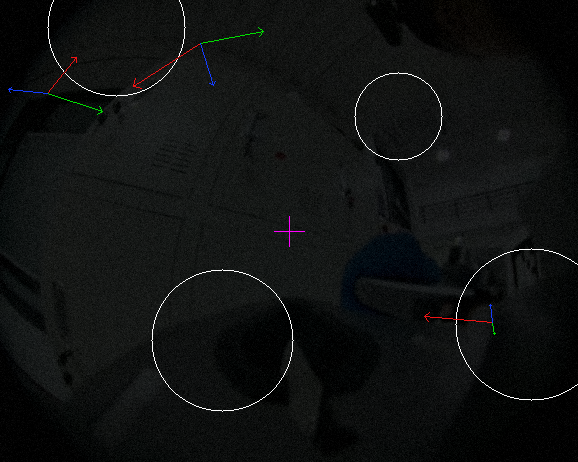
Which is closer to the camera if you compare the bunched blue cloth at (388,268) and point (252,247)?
The bunched blue cloth at (388,268).

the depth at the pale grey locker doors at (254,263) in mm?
About 222 mm.

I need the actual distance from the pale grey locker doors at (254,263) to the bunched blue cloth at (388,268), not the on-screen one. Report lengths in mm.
About 191 mm.

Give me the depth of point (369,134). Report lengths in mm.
About 1070 mm.

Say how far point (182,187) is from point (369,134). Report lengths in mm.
About 1583 mm.

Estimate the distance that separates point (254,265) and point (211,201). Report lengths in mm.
About 126 mm.

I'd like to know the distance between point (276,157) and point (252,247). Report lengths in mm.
About 202 mm.

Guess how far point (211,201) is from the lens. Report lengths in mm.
About 199 mm.

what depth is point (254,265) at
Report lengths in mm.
About 221 mm.

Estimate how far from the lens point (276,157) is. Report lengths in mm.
About 279 mm.

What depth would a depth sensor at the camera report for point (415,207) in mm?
About 3327 mm.

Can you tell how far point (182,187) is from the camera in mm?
About 176 mm.

